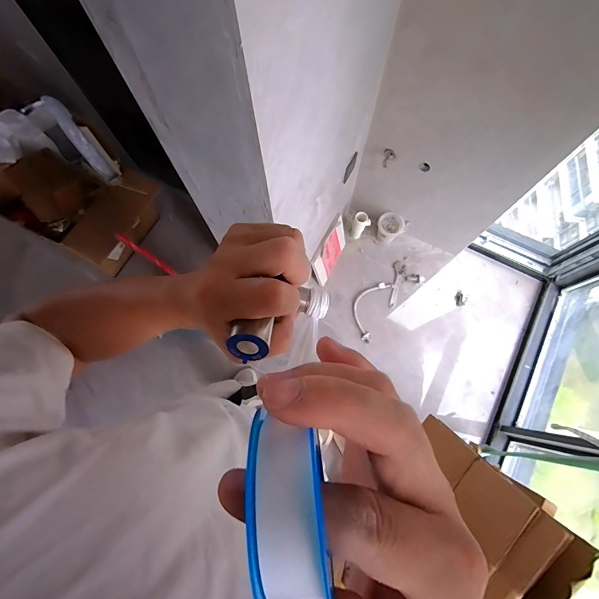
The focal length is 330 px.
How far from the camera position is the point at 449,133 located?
1141 millimetres

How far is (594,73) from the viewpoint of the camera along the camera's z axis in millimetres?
817

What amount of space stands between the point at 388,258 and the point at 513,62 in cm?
87.6

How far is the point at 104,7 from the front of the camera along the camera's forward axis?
408 millimetres

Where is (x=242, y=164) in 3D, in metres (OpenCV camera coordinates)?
(-0.097, -0.234, 0.567)

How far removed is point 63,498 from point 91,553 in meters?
0.04

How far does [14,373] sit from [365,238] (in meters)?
1.56

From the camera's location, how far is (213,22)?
0.35m

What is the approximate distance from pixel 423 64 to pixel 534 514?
4.180 feet

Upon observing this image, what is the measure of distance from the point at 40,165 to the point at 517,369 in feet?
6.75

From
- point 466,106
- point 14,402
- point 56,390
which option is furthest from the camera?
point 466,106

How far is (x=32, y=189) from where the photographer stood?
117.4 centimetres

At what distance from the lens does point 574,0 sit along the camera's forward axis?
75.2 cm

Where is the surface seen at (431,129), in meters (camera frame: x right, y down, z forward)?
(0.470, -0.603, 1.162)

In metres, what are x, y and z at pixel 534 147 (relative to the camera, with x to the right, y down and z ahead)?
(0.718, -0.465, 1.000)

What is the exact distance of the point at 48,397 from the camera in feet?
0.96

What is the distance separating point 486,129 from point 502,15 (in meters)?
0.30

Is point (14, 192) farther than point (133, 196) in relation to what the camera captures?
No

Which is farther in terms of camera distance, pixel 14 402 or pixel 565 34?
pixel 565 34

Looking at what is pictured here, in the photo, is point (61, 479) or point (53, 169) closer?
point (61, 479)

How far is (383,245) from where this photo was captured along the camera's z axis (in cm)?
163.5

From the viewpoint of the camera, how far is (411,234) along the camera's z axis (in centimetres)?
163.2

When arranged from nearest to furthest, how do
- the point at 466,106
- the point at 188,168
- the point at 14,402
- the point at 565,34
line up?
1. the point at 14,402
2. the point at 188,168
3. the point at 565,34
4. the point at 466,106
